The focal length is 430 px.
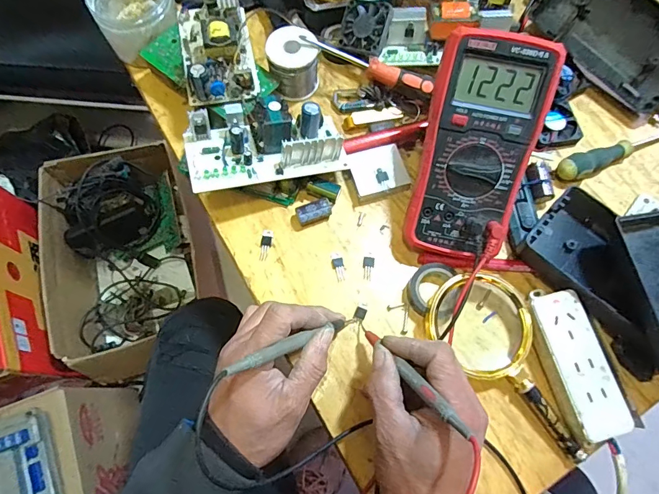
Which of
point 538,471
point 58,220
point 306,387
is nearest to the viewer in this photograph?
point 306,387

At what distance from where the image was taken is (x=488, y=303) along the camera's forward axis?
0.392m

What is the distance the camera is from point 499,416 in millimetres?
362

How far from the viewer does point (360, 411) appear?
0.359m

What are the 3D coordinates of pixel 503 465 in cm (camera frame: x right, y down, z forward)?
(14.2, 17.8, 34.7)

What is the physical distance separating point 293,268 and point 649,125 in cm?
41.5

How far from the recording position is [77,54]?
831 mm

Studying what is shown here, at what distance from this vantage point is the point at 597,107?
0.468m

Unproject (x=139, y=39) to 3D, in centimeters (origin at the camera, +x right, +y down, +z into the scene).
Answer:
(-20.0, -21.8, 44.6)

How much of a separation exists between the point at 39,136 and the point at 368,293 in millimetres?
927

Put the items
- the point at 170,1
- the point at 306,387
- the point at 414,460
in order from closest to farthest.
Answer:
1. the point at 414,460
2. the point at 306,387
3. the point at 170,1

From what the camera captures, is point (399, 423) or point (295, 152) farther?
point (295, 152)

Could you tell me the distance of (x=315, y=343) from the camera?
325mm

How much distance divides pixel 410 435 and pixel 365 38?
1.253 feet

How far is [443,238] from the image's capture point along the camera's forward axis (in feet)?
1.243

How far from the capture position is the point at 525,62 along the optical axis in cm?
33.2

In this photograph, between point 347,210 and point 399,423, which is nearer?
point 399,423

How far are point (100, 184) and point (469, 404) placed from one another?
2.614 feet

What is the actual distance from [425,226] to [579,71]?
27.2 cm

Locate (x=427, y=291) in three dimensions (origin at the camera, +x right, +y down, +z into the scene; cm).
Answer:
(9.1, 4.1, 39.4)

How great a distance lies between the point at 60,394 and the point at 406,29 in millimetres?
650

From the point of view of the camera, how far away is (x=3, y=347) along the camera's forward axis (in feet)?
2.033

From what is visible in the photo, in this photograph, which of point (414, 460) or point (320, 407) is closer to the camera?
point (414, 460)
